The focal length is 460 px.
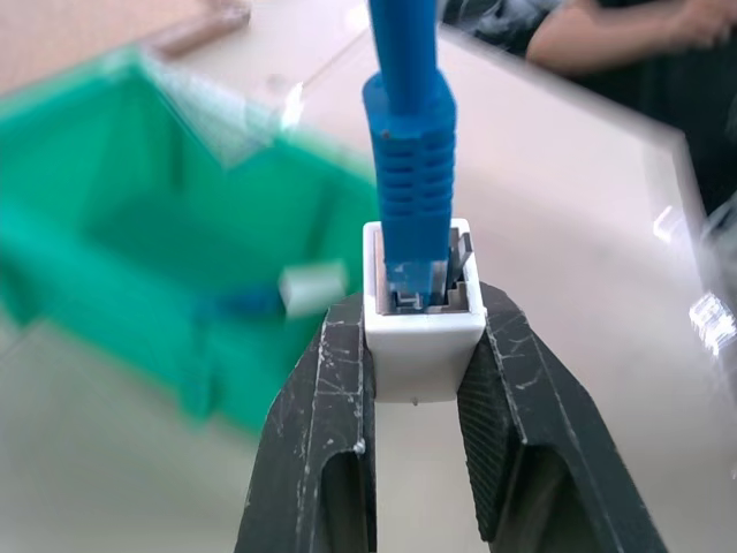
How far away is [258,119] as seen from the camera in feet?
0.71

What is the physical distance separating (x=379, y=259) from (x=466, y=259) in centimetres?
1.4

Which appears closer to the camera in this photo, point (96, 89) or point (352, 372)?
point (352, 372)

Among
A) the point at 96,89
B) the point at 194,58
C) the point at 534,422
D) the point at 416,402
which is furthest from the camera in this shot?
the point at 194,58

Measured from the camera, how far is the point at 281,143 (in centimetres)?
21.6

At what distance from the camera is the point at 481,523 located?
6.9 centimetres

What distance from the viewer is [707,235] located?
444 mm

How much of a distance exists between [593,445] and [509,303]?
0.03 m

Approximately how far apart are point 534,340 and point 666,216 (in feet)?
1.53

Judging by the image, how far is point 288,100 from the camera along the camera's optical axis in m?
0.39

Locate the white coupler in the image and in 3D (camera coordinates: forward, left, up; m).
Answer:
(423, 335), at (0.071, -0.008, -0.009)

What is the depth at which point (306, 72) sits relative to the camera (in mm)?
430

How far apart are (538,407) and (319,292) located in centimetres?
18.1

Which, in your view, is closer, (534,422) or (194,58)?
(534,422)

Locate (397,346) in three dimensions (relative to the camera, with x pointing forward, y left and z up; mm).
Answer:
(73, -5, -11)

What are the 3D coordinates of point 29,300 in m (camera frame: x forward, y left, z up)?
(0.199, 0.150, -0.010)

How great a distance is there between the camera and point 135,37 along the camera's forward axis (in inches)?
14.17

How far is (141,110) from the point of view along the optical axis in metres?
0.22
